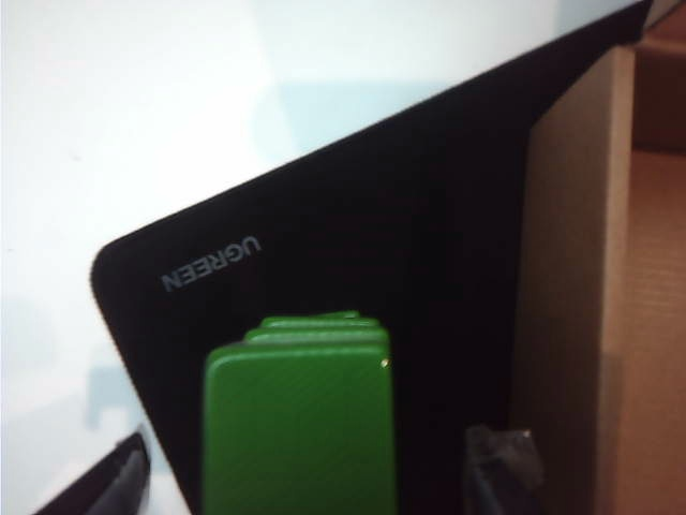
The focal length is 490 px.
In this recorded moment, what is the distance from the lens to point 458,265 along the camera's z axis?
0.18 meters

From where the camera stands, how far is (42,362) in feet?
0.56

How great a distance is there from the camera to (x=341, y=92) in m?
0.19

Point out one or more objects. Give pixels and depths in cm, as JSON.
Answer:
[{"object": "box wall", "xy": [567, 267], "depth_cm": 13.7}]

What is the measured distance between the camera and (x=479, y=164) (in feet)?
0.60

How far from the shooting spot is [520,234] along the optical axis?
0.18 m

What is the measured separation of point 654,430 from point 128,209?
20.4 cm

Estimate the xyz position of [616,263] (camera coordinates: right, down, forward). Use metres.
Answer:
(0.063, 0.001, 0.117)

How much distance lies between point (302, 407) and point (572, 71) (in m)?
0.17

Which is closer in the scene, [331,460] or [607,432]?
[331,460]

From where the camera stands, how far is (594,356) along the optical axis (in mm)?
118

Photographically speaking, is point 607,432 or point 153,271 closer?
point 607,432

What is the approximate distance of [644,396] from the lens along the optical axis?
173 mm

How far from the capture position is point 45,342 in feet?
0.57

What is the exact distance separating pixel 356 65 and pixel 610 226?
4.46 inches

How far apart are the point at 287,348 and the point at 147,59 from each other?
0.490 feet

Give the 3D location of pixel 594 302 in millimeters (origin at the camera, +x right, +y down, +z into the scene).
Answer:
(60, 11, 120)

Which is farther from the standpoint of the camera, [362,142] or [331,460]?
[362,142]
